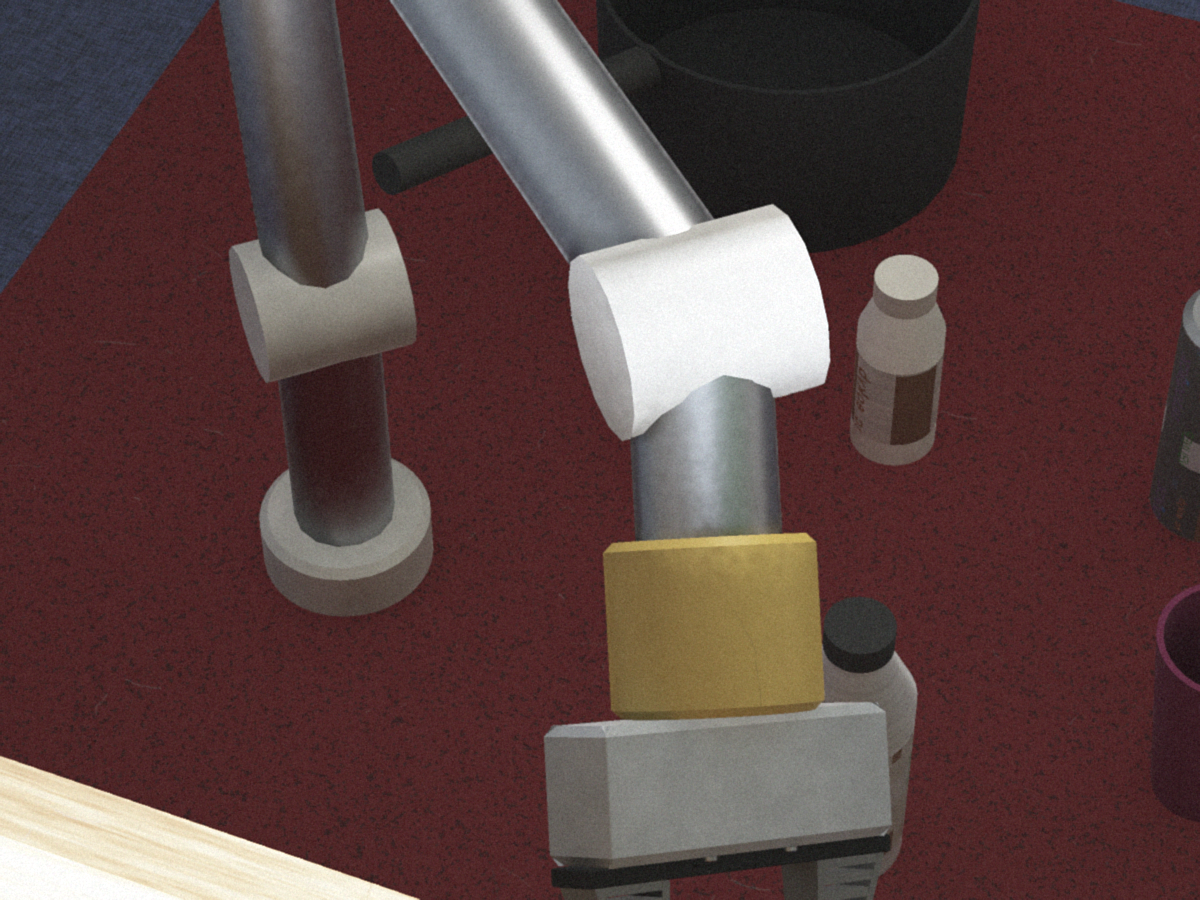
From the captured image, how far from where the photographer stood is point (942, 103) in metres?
1.64

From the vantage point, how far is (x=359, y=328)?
1.39 meters

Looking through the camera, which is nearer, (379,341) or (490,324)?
(379,341)

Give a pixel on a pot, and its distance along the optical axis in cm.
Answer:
(776,138), 161.1 cm

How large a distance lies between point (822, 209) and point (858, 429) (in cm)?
13.8

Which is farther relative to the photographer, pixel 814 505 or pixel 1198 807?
pixel 814 505

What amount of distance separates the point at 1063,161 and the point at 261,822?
1.919ft

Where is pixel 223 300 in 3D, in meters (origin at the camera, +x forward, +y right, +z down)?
(1.656, -0.194, -0.077)

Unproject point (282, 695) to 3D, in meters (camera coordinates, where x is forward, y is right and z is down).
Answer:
(1.487, -0.147, 0.114)

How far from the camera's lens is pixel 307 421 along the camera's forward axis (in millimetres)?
1438

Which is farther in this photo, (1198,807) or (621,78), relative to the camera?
(621,78)

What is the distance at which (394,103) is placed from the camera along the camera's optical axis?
5.755ft

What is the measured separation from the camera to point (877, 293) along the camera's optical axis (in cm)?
150.8

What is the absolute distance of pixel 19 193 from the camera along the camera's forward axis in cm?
259.2

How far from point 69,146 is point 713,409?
169.7cm

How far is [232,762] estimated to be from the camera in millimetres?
1462

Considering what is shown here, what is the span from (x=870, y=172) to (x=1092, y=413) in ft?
0.55

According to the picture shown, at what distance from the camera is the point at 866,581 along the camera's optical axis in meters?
1.53
